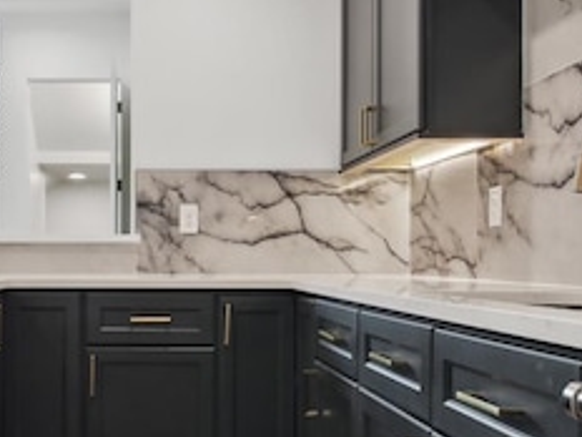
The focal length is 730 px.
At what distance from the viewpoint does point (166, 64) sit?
120 inches

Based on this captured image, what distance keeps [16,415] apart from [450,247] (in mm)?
1682

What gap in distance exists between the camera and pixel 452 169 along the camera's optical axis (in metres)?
2.89

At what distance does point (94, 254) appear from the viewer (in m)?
3.14

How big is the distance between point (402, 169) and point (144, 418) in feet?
4.94

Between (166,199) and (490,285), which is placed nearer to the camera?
(490,285)

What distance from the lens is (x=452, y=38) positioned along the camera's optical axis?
244 cm

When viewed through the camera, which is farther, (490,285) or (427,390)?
(490,285)

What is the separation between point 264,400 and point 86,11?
3.74 metres

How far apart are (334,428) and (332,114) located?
4.91ft

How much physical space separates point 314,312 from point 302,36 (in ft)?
4.34

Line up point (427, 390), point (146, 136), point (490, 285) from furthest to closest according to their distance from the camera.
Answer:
1. point (146, 136)
2. point (490, 285)
3. point (427, 390)

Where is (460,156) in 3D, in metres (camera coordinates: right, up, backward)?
(0.56, 0.21, -2.83)

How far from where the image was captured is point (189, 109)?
3078 millimetres

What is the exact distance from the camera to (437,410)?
1.41m

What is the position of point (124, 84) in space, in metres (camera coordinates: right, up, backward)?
(-1.32, 1.05, -5.71)

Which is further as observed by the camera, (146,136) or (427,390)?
(146,136)

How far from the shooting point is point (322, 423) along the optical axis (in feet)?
7.41

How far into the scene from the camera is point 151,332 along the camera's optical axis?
100 inches

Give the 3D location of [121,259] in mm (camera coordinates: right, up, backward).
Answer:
(-751, -183, -3173)

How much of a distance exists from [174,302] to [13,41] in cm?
353

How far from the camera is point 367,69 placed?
9.46 feet

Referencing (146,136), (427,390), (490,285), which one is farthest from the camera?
(146,136)
